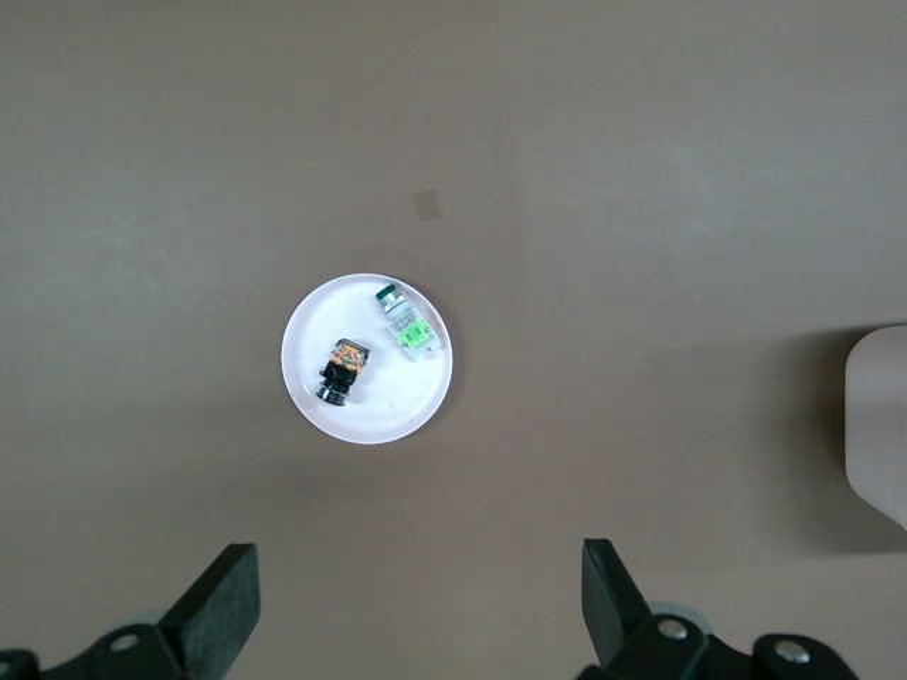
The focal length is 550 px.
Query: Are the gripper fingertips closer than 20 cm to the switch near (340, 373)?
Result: no
